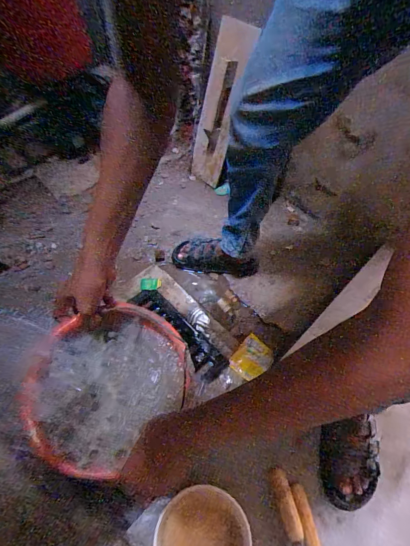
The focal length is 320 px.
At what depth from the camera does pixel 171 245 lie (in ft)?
3.58

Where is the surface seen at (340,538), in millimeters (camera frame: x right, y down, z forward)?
(262, 513, 612)

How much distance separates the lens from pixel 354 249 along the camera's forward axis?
3.192ft

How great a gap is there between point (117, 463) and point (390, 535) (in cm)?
58.5

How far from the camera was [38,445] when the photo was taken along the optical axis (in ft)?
1.39

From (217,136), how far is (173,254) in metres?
0.44

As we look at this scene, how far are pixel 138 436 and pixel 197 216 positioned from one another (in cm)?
88.0

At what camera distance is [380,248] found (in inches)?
37.29

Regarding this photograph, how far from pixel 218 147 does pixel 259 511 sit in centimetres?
103.6

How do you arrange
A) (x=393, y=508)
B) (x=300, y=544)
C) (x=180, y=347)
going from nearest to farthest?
(x=180, y=347) < (x=300, y=544) < (x=393, y=508)

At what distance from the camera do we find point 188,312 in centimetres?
96.3

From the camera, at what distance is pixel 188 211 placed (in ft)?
3.93

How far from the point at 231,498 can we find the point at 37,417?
39.8 cm

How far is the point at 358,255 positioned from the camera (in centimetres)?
96.2

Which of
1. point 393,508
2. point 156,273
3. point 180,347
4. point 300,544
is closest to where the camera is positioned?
point 180,347

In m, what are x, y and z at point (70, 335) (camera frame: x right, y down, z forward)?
(-0.205, 0.096, 0.485)

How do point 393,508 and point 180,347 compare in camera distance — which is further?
point 393,508

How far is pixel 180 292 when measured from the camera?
0.99 metres

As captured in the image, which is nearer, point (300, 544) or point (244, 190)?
point (300, 544)

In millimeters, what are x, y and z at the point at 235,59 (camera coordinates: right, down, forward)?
(92, -643, 954)

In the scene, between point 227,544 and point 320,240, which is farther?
point 320,240

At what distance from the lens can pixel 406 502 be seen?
0.66 meters

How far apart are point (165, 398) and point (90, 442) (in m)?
0.12
